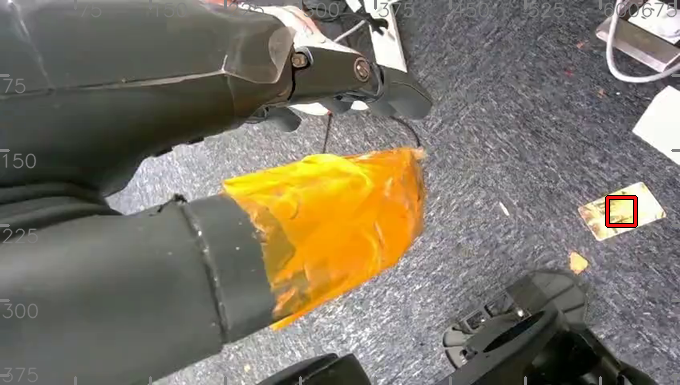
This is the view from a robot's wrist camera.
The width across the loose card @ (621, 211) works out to 54 mm.
